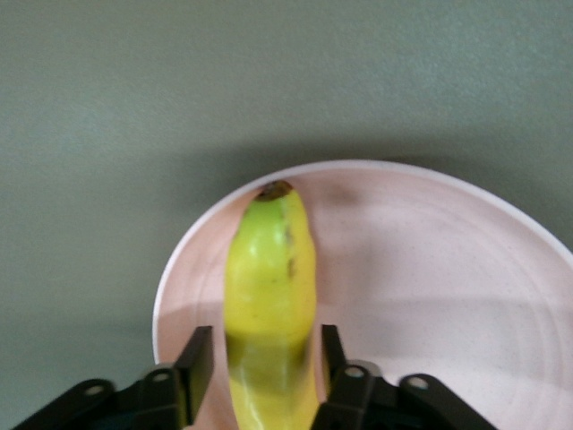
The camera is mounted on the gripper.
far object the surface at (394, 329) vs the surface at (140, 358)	surface at (140, 358)
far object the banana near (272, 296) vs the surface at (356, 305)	surface at (356, 305)
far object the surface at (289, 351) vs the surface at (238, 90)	surface at (238, 90)
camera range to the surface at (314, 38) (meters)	0.144
